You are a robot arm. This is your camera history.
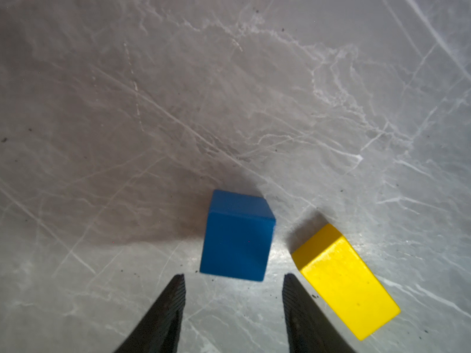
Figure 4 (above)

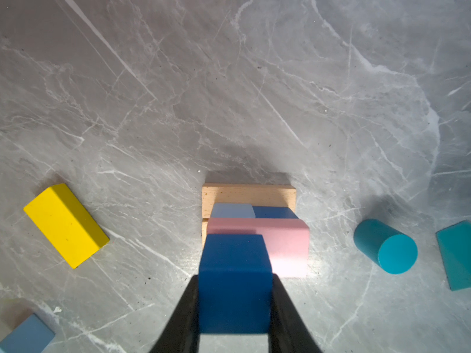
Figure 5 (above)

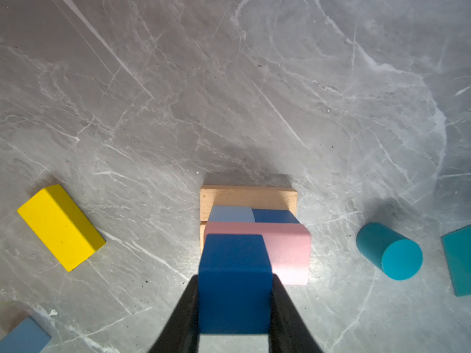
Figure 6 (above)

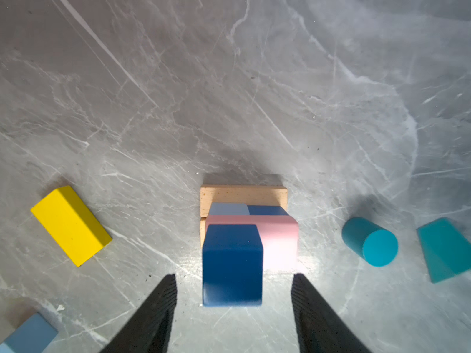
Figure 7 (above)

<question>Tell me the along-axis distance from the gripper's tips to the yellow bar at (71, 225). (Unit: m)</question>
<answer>about 0.072 m</answer>
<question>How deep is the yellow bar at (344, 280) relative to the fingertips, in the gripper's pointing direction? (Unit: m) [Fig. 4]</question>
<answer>about 0.011 m</answer>
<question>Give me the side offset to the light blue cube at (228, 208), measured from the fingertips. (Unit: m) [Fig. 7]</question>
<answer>0.003 m left</answer>
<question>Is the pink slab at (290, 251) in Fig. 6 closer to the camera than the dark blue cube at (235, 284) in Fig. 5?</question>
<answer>no</answer>
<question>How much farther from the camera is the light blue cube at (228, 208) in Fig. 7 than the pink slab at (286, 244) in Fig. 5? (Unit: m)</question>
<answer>0.039 m</answer>
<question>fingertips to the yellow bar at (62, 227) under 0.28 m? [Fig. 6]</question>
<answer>yes</answer>
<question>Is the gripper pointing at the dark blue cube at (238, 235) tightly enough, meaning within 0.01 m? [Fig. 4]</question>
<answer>no</answer>
